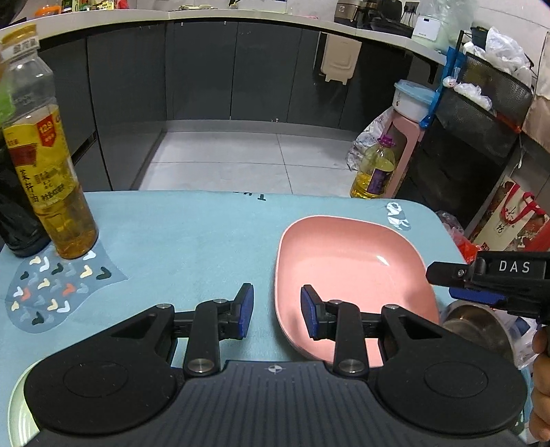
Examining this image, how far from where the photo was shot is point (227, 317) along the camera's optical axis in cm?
10.3

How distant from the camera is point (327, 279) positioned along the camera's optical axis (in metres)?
0.229

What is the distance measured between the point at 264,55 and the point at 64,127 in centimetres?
113.8

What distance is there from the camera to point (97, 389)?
4.2 centimetres

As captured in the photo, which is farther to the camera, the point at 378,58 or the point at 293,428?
the point at 378,58

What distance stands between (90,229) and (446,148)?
104.8 cm

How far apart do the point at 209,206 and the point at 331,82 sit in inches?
55.51

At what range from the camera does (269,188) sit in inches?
47.16

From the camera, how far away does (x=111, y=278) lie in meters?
0.199

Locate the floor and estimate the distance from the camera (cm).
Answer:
(241, 162), 132.0 cm

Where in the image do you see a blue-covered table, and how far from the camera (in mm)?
(179, 233), 247 mm

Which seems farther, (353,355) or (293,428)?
(353,355)

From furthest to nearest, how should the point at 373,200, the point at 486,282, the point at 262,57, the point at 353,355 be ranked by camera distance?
the point at 262,57 > the point at 373,200 > the point at 486,282 > the point at 353,355

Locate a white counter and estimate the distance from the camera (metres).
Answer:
(241, 15), 0.988 metres

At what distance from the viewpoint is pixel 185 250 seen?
0.769ft

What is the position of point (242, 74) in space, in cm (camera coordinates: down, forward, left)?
(-88.5, 126.3, 18.4)

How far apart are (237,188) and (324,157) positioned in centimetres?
61.0

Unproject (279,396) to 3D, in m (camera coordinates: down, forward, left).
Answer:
(0.038, 0.050, -0.001)

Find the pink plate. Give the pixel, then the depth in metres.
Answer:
[347, 274], 0.235 metres

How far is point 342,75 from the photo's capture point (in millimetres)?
1185

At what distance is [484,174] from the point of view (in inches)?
27.83
